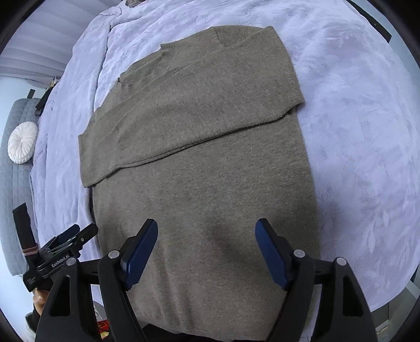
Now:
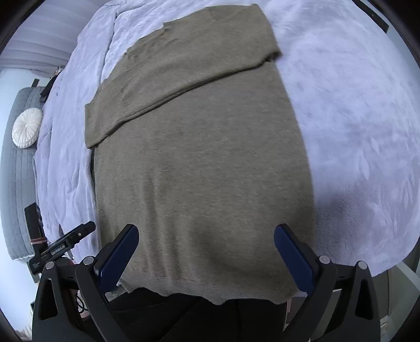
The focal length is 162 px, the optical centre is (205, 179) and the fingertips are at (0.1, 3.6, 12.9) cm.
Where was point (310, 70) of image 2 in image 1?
[336, 130]
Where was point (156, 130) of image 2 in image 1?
[159, 189]
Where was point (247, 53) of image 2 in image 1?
[265, 100]
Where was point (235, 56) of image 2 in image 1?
[250, 103]
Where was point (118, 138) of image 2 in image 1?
[117, 185]
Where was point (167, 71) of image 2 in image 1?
[168, 114]
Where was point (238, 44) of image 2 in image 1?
[253, 85]
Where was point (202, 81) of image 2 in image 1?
[211, 136]
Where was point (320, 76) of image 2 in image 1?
[345, 139]
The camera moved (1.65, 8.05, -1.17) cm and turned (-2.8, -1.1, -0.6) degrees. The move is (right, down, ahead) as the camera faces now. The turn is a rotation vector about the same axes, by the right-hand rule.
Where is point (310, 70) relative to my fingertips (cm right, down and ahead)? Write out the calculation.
Same point in image 1: (336, 130)
Lens distortion: too large to triangulate
Estimated depth ≈ 13.8 cm
Right of the camera ≈ 13.6 cm
Down from the camera ≈ -14.1 cm
From the fingertips = (right, down, depth) - fingertips = (13.6, -14.1, 13.8) - (0.1, 3.6, 12.9) = (13.5, -17.7, 0.9) cm
Between the fingers? no
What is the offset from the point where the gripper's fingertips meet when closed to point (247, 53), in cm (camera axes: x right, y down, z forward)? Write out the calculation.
Same point in image 1: (265, 100)
Lens distortion: too large to triangulate
Estimated depth ≈ 17.6 cm
Right of the camera ≈ 6.2 cm
Down from the camera ≈ -18.5 cm
From the fingertips = (right, down, depth) - fingertips = (6.2, -18.5, 17.6) - (0.1, 3.6, 12.9) = (6.1, -22.1, 4.7) cm
Between the fingers? no
